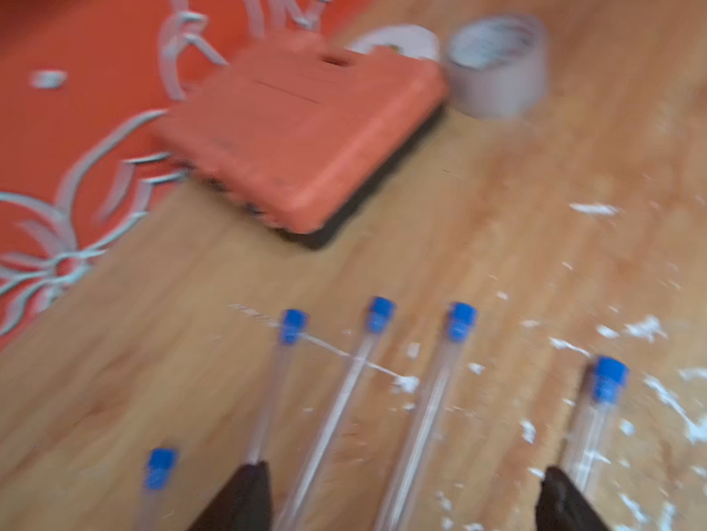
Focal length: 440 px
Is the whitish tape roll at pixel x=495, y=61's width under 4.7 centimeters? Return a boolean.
False
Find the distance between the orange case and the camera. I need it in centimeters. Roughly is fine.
39
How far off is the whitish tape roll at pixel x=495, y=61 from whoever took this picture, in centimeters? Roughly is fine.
39
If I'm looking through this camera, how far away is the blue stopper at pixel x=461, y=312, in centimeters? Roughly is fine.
28
